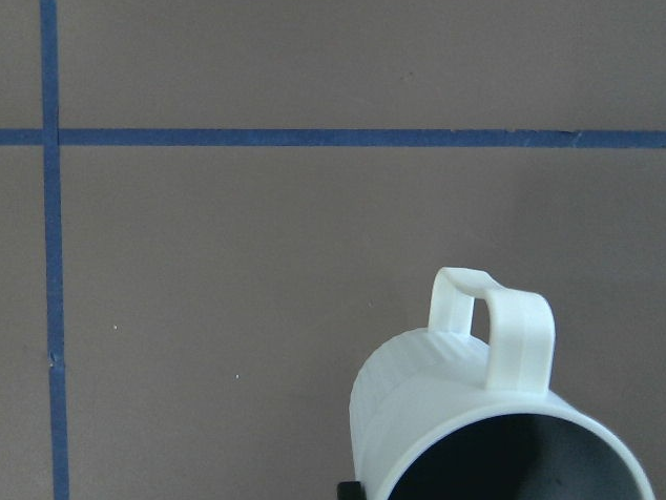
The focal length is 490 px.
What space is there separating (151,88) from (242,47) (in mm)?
58

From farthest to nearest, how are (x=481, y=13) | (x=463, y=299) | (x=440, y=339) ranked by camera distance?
(x=481, y=13) → (x=463, y=299) → (x=440, y=339)

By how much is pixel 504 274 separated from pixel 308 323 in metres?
0.118

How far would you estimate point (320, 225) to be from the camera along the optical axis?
11.27 inches

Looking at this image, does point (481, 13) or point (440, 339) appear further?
point (481, 13)

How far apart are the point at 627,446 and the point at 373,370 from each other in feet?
0.630

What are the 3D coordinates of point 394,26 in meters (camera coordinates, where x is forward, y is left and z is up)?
(0.279, -0.035, 0.127)

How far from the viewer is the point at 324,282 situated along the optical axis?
0.288 meters

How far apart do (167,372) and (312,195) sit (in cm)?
13.8

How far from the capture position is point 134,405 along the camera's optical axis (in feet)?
0.973

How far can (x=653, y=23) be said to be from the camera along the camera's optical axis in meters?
0.273

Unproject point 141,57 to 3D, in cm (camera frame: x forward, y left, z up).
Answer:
(28.5, 11.2, 11.2)

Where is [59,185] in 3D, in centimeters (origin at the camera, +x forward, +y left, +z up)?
(29.0, 16.3, 3.8)

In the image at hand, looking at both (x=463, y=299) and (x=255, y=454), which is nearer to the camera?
(x=463, y=299)

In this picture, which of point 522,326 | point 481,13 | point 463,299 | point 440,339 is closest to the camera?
point 522,326

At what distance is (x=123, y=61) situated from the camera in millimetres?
285

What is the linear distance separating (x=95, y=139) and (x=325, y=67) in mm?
141

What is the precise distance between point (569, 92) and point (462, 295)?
0.451ft

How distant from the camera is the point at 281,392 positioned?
0.961ft

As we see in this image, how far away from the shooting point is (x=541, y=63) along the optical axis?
0.908 feet

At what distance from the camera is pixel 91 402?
0.297 meters

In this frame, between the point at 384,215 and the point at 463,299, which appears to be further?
the point at 384,215

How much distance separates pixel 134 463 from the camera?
0.980 feet
